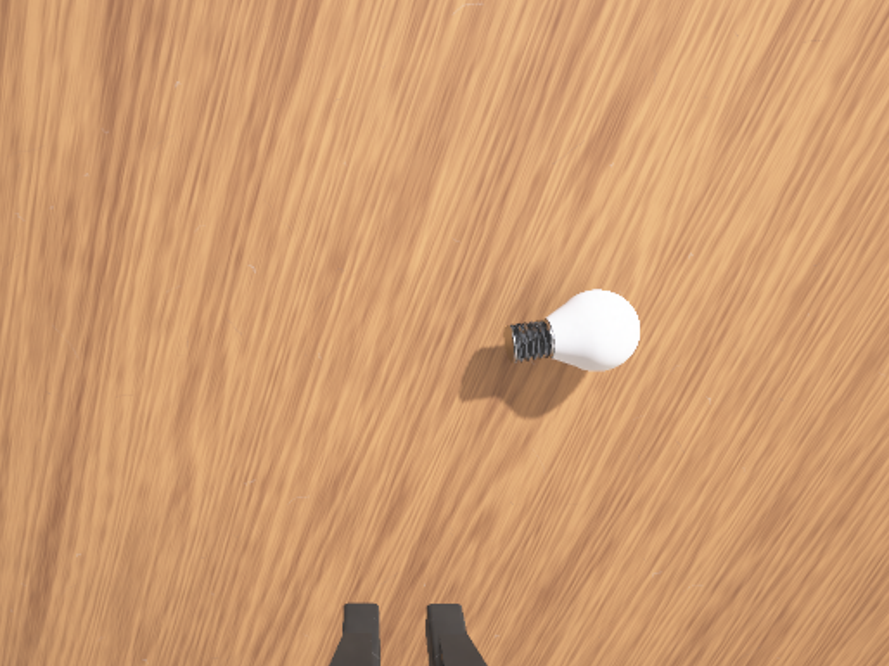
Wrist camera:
The TCP must translate sideways to align with the bulb seen at <580, 333>, by 5.3 cm right.
The gripper's remaining advance to be level with the bulb seen at <580, 333> is 5.6 cm.
In the pointing direction, the distance still to close between the jaws and the spot at <761, 12> is 8.0 cm.
Only counting the approach direction, the spot at <291, 599> is forward of the fingertip plane by 7.0 cm.
